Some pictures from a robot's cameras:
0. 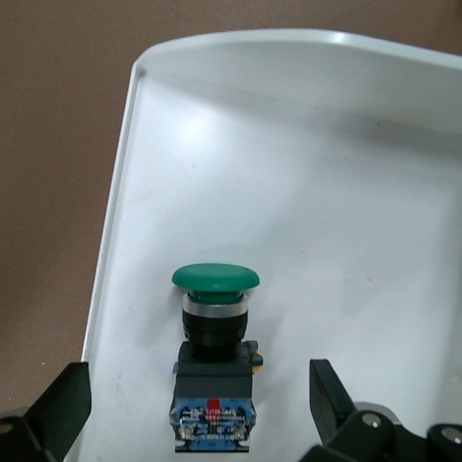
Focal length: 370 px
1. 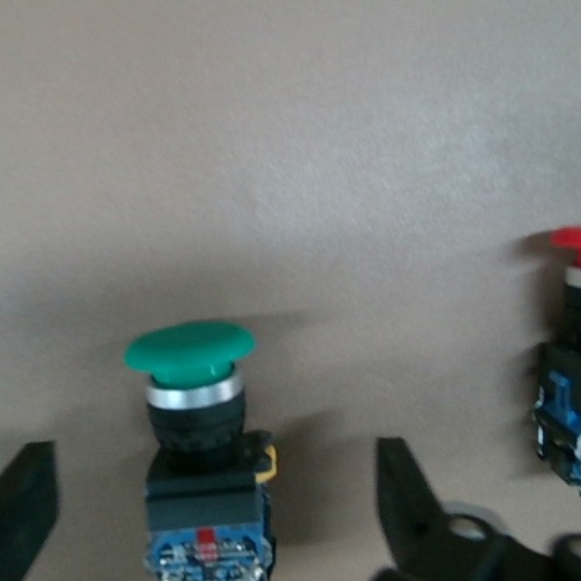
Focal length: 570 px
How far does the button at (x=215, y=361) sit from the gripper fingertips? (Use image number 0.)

The distance from the fingertips to the button at (x=215, y=361) is 0.9 centimeters.

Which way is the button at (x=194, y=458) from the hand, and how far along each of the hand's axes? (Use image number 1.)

Relative to the jaws and in their own frame, the button at (x=194, y=458) is 0.6 centimeters to the left, 0.1 centimeters down and 0.1 centimeters back.

